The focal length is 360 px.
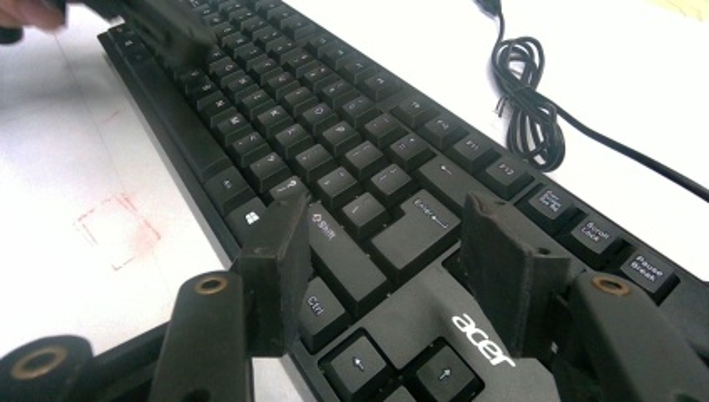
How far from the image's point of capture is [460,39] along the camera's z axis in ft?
0.869

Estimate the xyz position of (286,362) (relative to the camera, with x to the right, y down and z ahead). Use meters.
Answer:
(-0.025, 0.059, 0.133)

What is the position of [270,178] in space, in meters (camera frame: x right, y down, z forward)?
(-0.037, -0.010, 0.163)

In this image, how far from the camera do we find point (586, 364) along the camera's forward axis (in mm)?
63

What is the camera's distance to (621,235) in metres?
0.135

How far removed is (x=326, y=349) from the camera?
0.120 metres

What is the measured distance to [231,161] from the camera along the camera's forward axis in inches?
6.92

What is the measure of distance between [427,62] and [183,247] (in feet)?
0.628

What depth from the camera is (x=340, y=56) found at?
8.52 inches

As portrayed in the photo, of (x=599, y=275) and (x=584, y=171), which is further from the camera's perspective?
(x=584, y=171)

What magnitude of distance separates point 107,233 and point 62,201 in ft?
0.126

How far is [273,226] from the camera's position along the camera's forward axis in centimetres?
8.3

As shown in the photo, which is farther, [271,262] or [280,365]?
[280,365]

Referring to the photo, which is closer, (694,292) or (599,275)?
(599,275)

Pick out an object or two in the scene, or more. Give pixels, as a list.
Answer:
- coiled cable (525, 104)

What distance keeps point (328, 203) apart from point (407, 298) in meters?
0.052

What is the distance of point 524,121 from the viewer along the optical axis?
0.200m

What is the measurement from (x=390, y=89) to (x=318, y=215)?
88 millimetres
